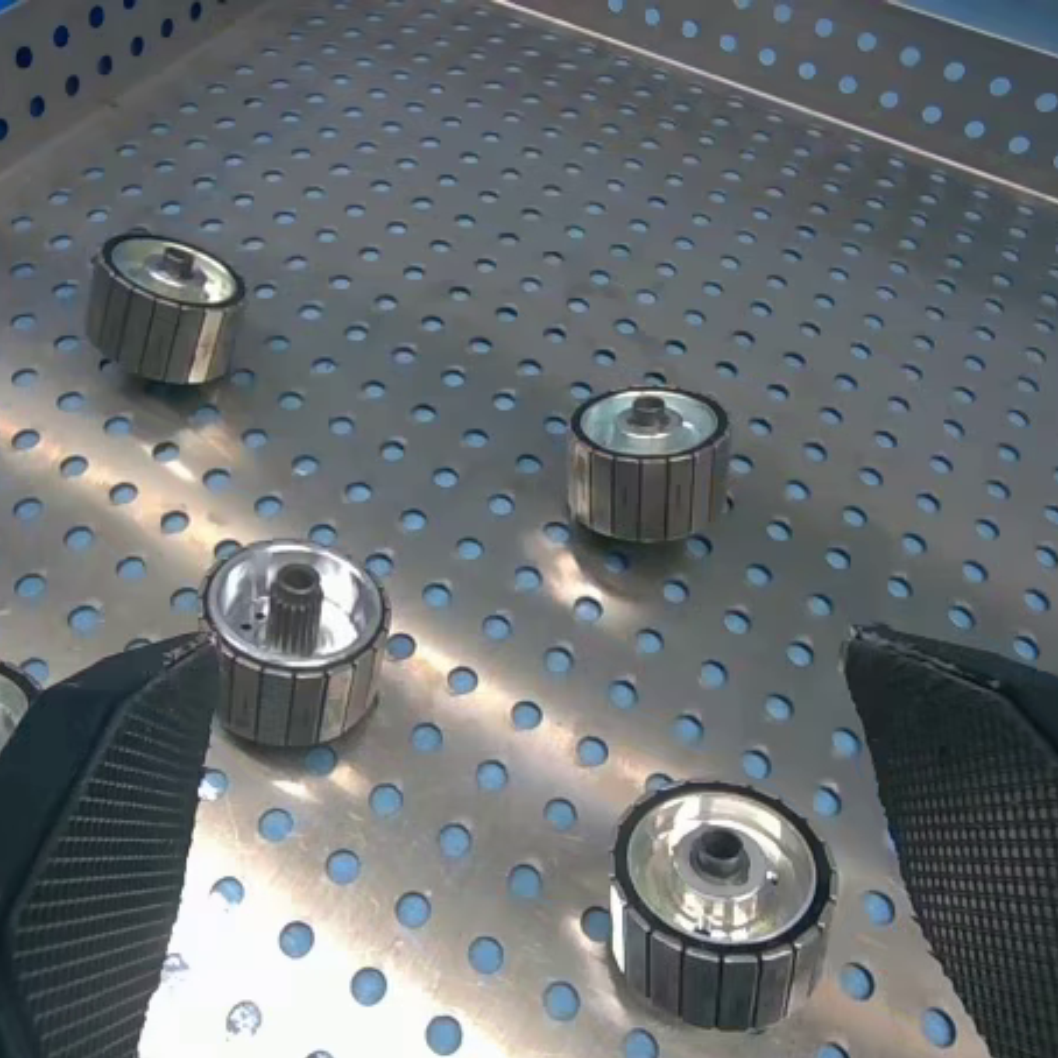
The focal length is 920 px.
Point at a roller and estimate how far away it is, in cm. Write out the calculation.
Position in the image: (718, 896)
Endpoints: (707, 1027), (731, 786)
Span in pixels = √((731 − 707)² + (1027 − 786)²) = 242 px
True span ≈ 4.3 cm
Depth = focal length × true span ÷ span in pixels = 920 × 4.3 ÷ 242 = 16.3 cm
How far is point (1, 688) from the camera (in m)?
0.179
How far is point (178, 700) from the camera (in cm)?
8.8
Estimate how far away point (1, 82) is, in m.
0.287
